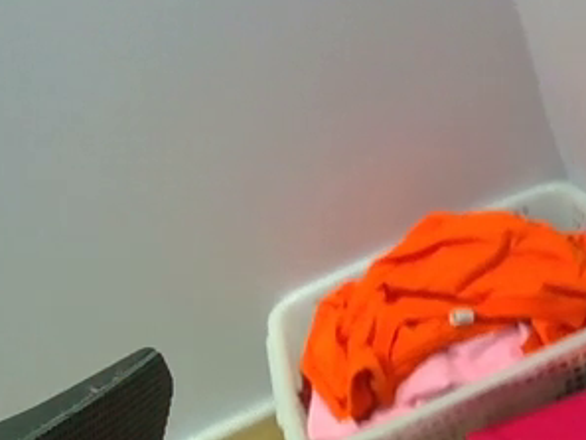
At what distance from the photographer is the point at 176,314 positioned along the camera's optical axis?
0.82 meters

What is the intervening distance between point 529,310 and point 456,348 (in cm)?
7.0

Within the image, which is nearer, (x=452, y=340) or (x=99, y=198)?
(x=452, y=340)

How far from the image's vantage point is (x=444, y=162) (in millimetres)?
798

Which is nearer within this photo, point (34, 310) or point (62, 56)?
point (62, 56)

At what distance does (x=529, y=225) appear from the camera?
68.8 centimetres

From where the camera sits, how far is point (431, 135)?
78.5 cm

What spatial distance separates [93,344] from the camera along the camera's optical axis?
32.26 inches

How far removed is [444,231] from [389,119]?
13.1cm

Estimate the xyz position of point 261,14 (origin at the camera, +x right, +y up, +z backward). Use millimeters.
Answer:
(-26, 184, -721)

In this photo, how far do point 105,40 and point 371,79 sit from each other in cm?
24.1

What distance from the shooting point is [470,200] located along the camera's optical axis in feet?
2.69

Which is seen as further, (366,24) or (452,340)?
(366,24)

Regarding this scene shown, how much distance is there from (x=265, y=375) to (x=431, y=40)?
0.40 metres

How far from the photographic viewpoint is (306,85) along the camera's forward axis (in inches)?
29.54

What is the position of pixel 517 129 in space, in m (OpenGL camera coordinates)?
(0.236, 0.096, -0.796)

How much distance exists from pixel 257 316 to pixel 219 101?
0.760 ft

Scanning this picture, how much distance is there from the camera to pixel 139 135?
0.75m

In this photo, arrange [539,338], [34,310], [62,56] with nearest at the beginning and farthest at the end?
[539,338] < [62,56] < [34,310]

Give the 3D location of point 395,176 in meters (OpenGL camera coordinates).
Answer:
(0.107, 0.044, -0.797)

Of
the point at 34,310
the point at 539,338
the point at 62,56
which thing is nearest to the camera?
the point at 539,338

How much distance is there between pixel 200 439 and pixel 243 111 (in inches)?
14.23

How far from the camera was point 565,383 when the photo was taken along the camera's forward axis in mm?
611
